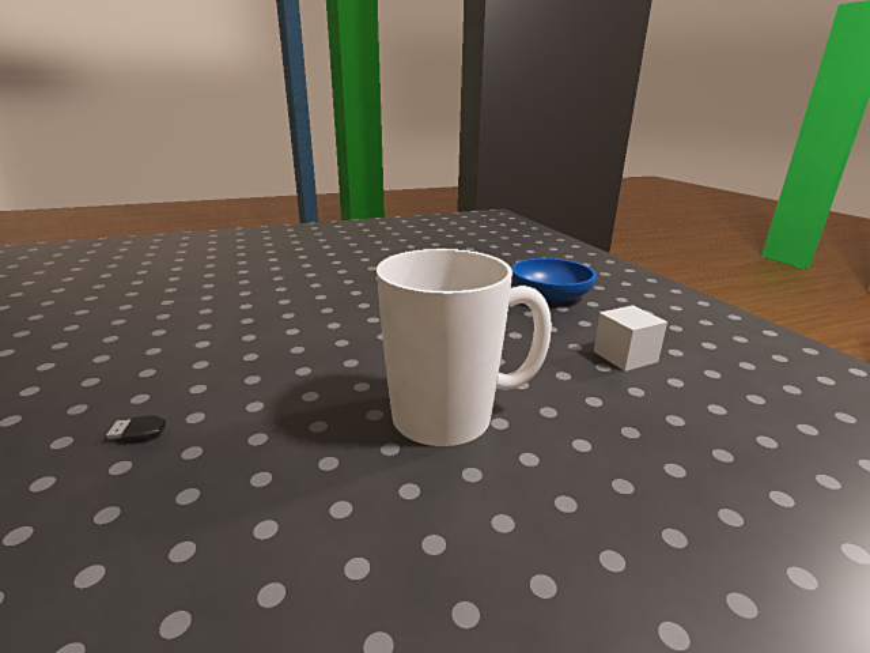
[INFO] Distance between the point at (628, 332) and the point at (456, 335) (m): 0.17
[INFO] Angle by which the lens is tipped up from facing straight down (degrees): 65
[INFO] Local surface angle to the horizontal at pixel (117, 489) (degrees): 0
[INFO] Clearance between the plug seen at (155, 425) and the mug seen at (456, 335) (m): 0.14
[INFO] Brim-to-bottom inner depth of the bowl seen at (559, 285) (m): 0.02
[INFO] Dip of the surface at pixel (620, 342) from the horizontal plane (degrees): 90
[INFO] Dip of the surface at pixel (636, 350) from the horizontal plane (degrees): 89
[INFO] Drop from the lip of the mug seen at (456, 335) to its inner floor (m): 0.10
